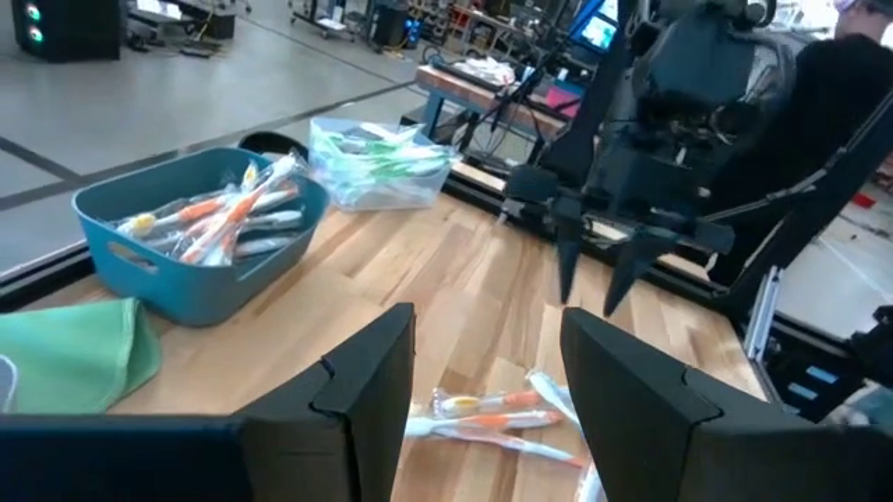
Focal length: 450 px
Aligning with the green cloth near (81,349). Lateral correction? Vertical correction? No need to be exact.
Left by 27 cm / down by 11 cm
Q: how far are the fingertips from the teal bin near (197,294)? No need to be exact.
Approx. 33 cm
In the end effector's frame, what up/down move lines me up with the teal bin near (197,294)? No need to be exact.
Down by 10 cm
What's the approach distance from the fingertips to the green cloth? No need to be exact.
Approx. 17 cm
